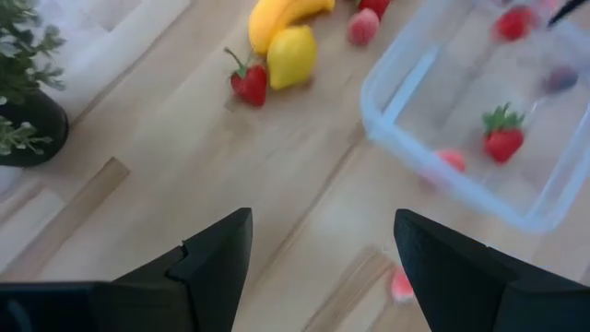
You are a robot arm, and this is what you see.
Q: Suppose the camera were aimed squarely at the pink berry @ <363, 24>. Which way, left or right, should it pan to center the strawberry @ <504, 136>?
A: Right.
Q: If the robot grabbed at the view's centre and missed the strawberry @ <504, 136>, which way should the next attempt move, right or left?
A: Right.
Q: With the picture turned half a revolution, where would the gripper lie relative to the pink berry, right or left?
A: Right.
